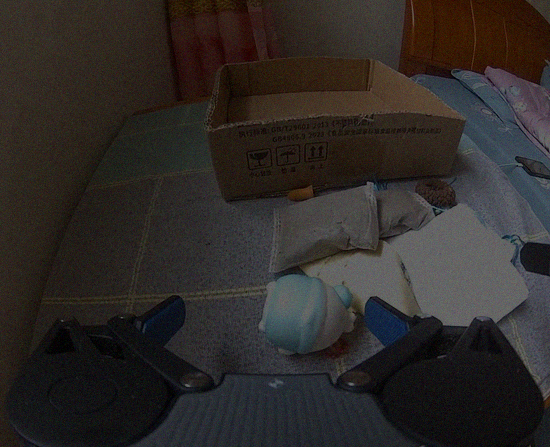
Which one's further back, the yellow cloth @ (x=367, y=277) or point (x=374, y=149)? point (x=374, y=149)
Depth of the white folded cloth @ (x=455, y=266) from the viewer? ~176 millimetres
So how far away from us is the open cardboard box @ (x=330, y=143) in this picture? ~223 millimetres
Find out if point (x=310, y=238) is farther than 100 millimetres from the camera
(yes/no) yes
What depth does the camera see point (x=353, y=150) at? ~231 millimetres
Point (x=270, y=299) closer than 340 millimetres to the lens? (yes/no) yes
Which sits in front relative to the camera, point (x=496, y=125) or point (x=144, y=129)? point (x=144, y=129)
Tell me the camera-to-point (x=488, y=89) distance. ~748 millimetres
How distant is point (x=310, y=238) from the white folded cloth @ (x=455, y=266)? ~117 millimetres
